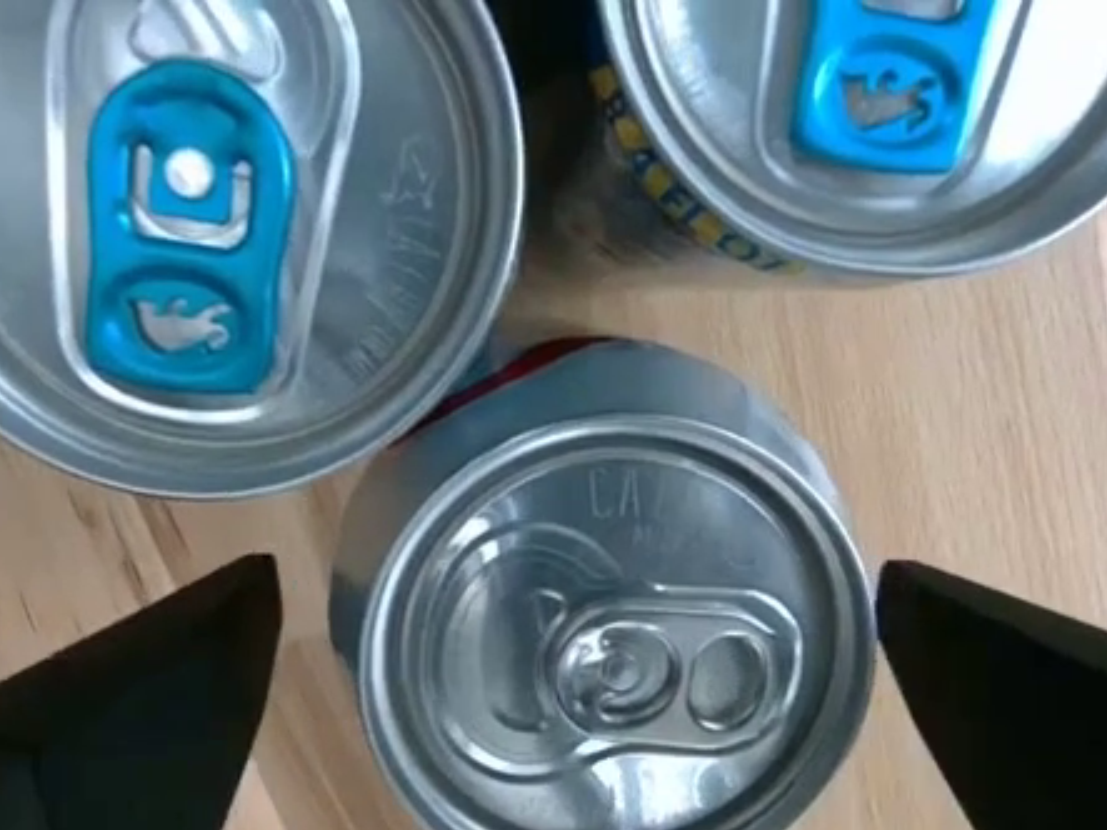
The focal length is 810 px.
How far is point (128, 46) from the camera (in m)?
0.062
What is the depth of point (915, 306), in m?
0.246
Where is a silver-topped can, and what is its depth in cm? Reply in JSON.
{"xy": [865, 138], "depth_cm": 6.5}
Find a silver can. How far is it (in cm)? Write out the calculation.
Location: (603, 608)
Edge pixels: (411, 807), (797, 437)
Size in pixels = √((797 - 411)² + (807 - 437)²) = 535 px
Physical size ≈ 5.7 cm
Distance = focal length × physical size / size in pixels = 810 × 5.7 / 535 = 8.6 cm
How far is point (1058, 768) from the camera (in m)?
0.076
